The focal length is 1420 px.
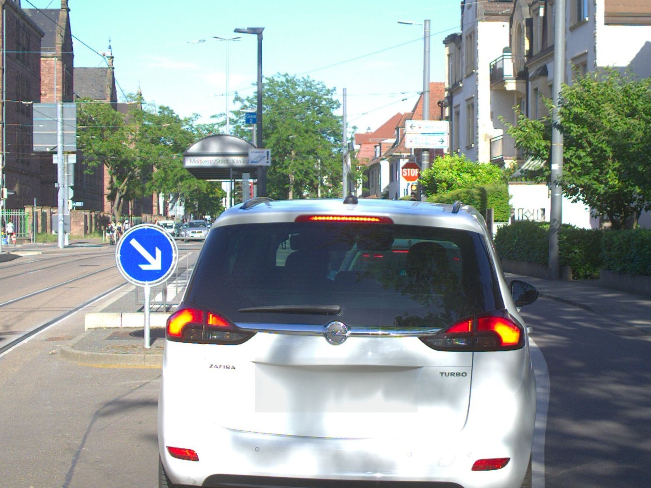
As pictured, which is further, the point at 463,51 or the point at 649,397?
the point at 463,51

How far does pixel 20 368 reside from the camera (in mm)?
14315

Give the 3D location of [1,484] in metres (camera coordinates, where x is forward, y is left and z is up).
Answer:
(8.16, 1.87, -1.38)

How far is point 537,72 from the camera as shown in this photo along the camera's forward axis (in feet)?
208

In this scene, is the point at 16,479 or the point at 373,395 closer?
the point at 373,395

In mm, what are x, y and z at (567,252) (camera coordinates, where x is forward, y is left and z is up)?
(34514, -5891, -204)

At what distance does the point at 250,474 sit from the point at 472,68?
6896 cm

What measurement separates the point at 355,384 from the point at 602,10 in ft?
151

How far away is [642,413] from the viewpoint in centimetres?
1181

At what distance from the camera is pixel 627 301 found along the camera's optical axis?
26.3 meters

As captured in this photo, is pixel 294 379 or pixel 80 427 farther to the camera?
pixel 80 427

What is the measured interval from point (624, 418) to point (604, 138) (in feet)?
77.9

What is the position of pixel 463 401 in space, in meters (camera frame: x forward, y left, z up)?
(6.27, -0.61, -0.69)

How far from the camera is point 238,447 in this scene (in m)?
6.25

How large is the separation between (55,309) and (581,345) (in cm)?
978

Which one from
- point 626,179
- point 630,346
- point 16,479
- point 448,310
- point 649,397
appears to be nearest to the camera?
point 448,310

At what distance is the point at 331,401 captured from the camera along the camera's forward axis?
6.25m

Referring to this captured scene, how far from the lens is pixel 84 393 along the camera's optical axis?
12.4 meters

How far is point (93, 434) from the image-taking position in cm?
1001

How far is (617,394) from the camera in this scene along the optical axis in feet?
42.8

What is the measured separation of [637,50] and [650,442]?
4092 cm

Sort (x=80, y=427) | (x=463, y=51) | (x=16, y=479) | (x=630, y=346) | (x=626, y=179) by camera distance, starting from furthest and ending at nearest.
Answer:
1. (x=463, y=51)
2. (x=626, y=179)
3. (x=630, y=346)
4. (x=80, y=427)
5. (x=16, y=479)

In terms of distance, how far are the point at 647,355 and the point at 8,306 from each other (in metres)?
12.2
